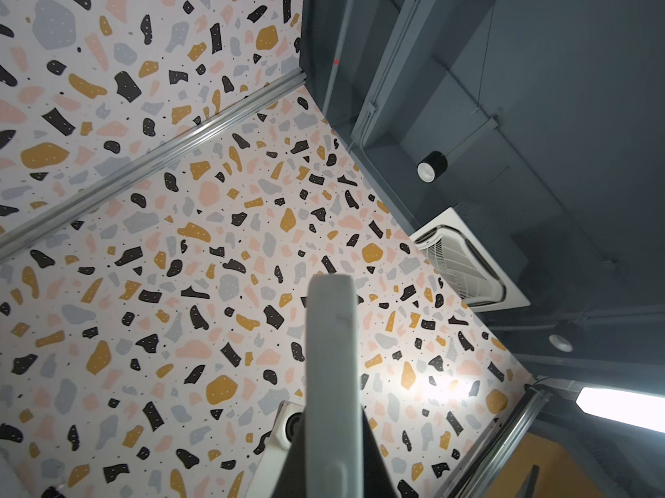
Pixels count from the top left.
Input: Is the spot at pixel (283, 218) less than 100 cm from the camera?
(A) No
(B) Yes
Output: (B)
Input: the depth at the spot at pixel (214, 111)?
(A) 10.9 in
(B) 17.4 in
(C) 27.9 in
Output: (C)
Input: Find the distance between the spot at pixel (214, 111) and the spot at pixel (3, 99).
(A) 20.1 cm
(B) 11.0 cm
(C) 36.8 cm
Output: (C)
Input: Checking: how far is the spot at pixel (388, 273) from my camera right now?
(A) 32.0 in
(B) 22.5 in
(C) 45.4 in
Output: (A)
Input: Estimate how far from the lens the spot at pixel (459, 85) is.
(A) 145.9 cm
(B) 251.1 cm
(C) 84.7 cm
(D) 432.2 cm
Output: (B)
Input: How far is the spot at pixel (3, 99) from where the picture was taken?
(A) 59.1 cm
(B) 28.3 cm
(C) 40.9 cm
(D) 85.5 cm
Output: (C)
